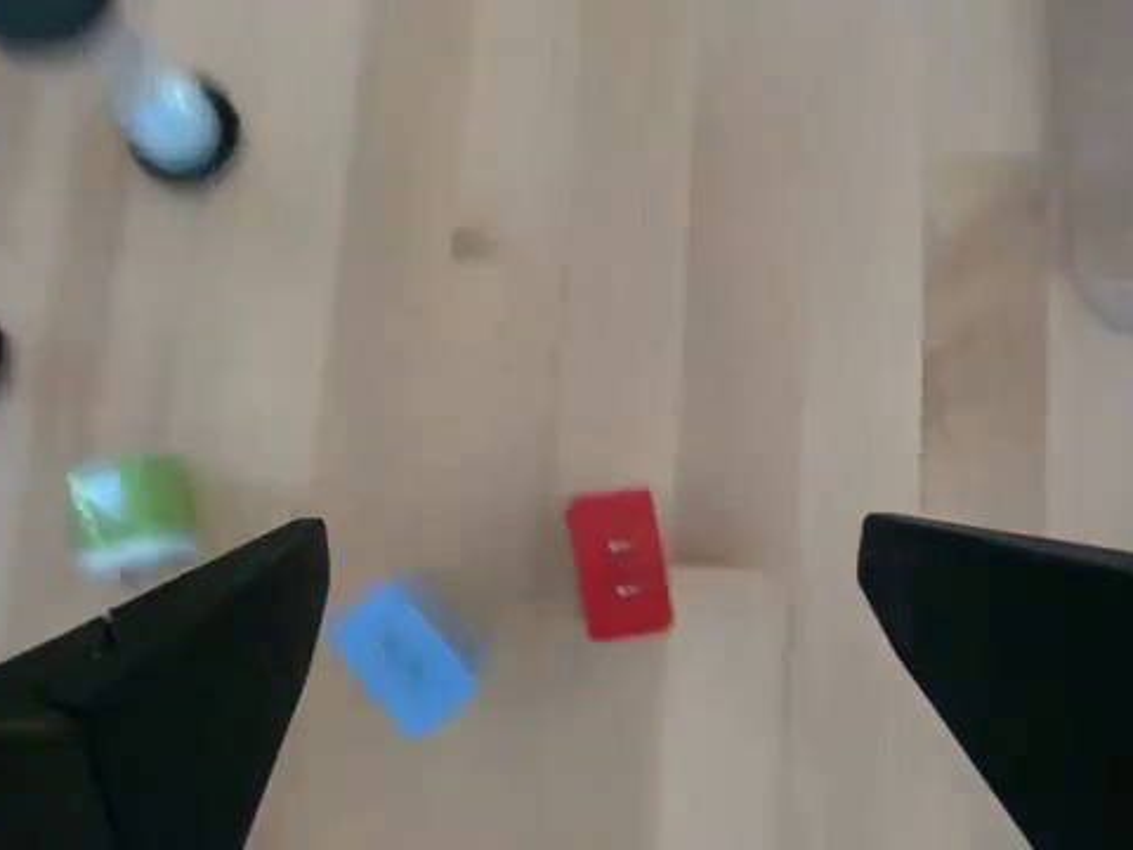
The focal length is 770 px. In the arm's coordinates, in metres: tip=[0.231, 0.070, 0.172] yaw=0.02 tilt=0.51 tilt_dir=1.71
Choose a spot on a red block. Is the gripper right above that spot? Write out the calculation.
Red block: at (612, 518)
Spot straight below the gripper: (593, 537)
Gap right in the image ≈ 0.006 m
Gap up in the image ≈ 0.006 m
Image right, in the arm's axes = (cos(yaw), sin(yaw)) = (cos(0.02), sin(0.02)) = (1.000, 0.020)
Image up, in the arm's axes = (-sin(yaw), cos(yaw)) = (-0.020, 1.000)
Move = gap right × image right + gap up × image up = 0.006 × (1.000, 0.020) + 0.006 × (-0.020, 1.000) = (0.006, 0.006) m
Target = tip + move = (0.231, 0.070) + (0.006, 0.006) = (0.237, 0.076) m
Length of the move = √(0.006² + 0.006²) = 0.008 m
Lined up (within 0.02 m)? 0.008 < 0.02, so yes
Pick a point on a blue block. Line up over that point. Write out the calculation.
Blue block: at (390, 638)
Spot straight below the gripper: (593, 537)
Gap right in the image ≈ -0.064 m
Gap up in the image ≈ -0.033 m
Image right, in the arm's axes = (cos(yaw), sin(yaw)) = (cos(0.02), sin(0.02)) = (1.000, 0.020)
Image up, in the arm's axes = (-sin(yaw), cos(yaw)) = (-0.020, 1.000)
Move = gap right × image right + gap up × image up = -0.064 × (1.000, 0.020) + (-0.033) × (-0.020, 1.000) = (-0.063, -0.034) m
Target = tip + move = (0.231, 0.070) + (-0.063, -0.034) = (0.168, 0.036) m
Length of the move = √((-0.063)² + (-0.034)²) = 0.072 m
Lined up before moving (within 0.02 m)? 0.072 ≥ 0.02, so no
